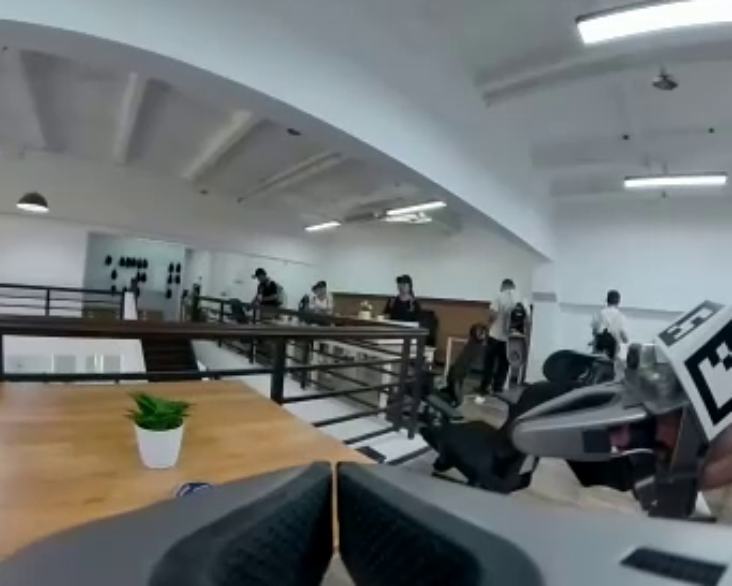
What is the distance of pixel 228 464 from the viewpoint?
0.637 m

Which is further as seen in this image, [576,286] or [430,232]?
[430,232]

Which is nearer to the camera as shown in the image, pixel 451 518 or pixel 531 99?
pixel 451 518

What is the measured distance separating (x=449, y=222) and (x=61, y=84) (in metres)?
6.049

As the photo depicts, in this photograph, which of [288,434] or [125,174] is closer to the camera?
[288,434]

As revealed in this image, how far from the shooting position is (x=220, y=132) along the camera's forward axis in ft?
13.853

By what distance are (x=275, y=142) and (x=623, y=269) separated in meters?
5.382

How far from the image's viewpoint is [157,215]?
5.018 m

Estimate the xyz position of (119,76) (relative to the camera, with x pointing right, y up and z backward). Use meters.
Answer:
(-2.798, 2.610, -2.767)

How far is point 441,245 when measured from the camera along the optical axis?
5806mm

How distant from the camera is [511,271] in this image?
16.857ft

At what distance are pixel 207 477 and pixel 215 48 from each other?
1.719 m

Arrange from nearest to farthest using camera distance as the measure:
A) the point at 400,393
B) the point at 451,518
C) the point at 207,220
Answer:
the point at 451,518
the point at 400,393
the point at 207,220

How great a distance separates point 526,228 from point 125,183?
20.692 feet

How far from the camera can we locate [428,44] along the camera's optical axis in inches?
97.80

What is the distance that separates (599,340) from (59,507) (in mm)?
4858

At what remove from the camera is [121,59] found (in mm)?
1007

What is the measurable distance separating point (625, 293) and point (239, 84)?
5224 millimetres

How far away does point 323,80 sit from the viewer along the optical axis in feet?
5.539

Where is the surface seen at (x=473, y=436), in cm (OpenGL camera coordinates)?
(54.7, -71.0, -151.5)

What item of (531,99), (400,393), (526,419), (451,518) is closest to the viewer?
(451,518)

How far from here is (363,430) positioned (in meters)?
2.354

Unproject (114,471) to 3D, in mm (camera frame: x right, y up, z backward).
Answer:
(-500, -362, -487)
